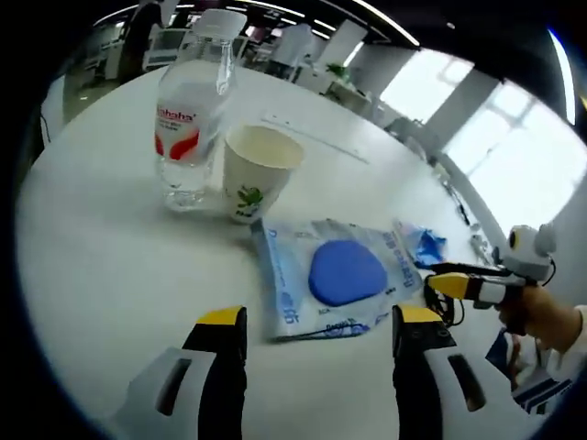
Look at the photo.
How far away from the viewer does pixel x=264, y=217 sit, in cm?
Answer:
About 21.0 centimetres.
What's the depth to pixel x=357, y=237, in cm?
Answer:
Pixel x=357, y=237 sits about 25.1 centimetres away.
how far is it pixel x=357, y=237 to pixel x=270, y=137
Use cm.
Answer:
About 16.2 centimetres apart.
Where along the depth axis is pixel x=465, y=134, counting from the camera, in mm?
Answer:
Around 1824 millimetres.
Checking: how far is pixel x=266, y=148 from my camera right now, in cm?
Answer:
Roughly 18.0 centimetres from the viewpoint.
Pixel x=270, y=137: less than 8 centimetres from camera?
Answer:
Nope.
